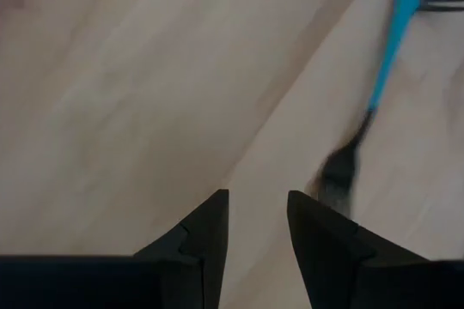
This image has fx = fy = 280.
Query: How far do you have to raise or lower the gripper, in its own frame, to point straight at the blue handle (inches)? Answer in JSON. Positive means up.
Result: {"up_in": 3.1}
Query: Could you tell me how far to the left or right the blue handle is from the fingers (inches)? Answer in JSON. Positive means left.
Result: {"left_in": -3.7}
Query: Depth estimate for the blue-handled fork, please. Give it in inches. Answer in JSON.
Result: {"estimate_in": 6.9}
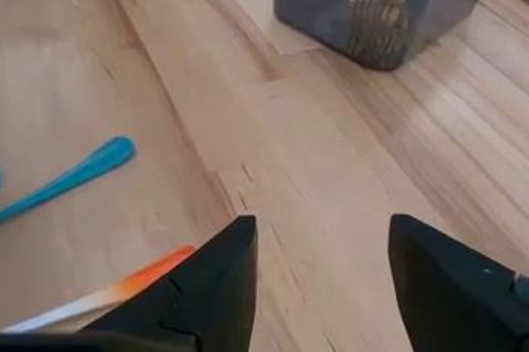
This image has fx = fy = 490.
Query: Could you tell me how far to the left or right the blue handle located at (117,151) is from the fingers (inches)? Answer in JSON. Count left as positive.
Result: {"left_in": 4.2}
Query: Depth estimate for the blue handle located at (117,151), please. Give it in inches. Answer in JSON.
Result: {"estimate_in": 11.0}
